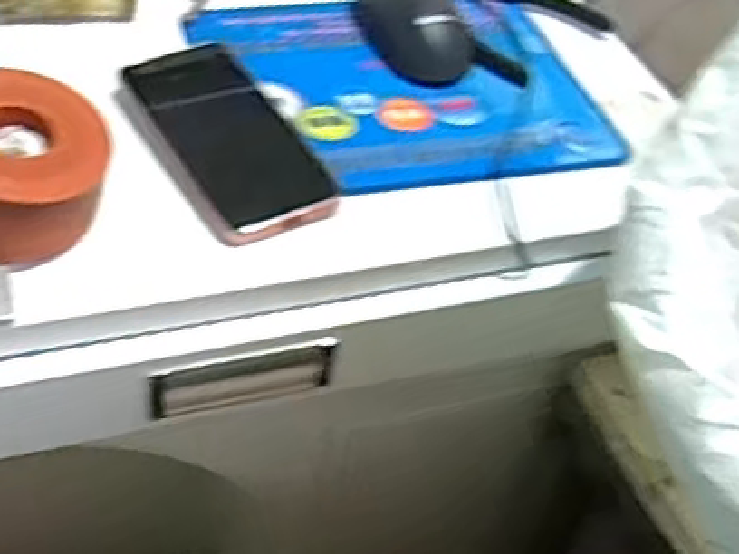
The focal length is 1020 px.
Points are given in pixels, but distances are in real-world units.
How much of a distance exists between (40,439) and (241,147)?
0.21 m

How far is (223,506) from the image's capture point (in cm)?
85.1

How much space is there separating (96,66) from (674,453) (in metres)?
0.42

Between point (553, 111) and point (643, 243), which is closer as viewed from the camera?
point (643, 243)

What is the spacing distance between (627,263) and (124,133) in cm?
30.8

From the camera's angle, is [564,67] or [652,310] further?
[564,67]

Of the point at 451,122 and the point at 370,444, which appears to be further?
the point at 370,444

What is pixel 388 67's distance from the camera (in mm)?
695

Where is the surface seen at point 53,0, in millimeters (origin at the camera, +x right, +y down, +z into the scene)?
(-212, -185, 671)

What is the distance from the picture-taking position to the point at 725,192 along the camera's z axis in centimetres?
48.4

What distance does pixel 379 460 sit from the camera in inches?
31.48

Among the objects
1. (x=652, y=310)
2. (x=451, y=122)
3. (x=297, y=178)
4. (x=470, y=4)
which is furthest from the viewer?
(x=470, y=4)

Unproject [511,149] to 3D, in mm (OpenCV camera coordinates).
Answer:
(87, -79, 642)

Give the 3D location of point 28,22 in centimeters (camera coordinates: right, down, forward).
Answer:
(-23.0, -17.2, 67.3)

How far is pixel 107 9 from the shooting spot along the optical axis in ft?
2.24

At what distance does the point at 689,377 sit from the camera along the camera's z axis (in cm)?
44.8

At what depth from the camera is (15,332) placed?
497 millimetres

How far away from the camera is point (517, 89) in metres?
0.69

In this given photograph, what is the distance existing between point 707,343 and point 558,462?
26.7 cm

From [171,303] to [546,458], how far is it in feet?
1.02

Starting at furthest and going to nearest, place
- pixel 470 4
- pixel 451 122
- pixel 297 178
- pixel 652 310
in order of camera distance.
pixel 470 4 → pixel 451 122 → pixel 297 178 → pixel 652 310

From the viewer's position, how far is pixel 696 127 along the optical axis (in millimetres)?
484

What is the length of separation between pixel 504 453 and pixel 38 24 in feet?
1.46
